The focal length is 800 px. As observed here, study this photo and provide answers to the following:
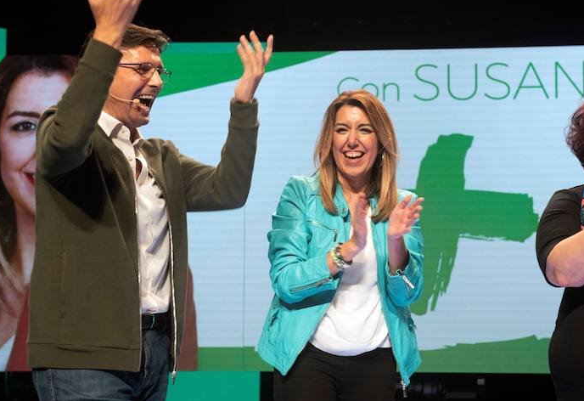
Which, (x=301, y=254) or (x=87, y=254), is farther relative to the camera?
(x=301, y=254)

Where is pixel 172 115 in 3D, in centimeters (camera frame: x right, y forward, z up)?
(-67, 453, 48)

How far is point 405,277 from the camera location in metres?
2.21

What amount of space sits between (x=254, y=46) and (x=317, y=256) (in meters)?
0.60

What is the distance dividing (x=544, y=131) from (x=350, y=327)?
2.57m

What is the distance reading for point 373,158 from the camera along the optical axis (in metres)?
2.39

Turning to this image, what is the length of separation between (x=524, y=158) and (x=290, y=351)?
102 inches

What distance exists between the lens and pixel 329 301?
218cm

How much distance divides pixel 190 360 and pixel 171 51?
172cm

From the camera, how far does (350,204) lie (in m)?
2.39

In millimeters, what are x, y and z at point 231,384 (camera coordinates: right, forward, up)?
(-334, 4432, -1013)

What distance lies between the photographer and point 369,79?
441cm

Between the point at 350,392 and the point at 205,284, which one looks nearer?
the point at 350,392

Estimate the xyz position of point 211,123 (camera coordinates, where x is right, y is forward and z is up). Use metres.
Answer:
(-0.45, 4.50, 0.43)

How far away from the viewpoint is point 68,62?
180 inches

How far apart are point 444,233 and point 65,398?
118 inches

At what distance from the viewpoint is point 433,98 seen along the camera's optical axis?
4.38 m

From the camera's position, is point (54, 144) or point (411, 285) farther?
point (411, 285)

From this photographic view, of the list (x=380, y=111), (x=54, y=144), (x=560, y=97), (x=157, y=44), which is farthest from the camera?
(x=560, y=97)

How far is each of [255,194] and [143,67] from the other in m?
2.55

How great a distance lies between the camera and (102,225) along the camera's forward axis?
1686 millimetres

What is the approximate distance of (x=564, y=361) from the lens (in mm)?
1944

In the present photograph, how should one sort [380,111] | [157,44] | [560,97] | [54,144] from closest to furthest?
[54,144]
[157,44]
[380,111]
[560,97]
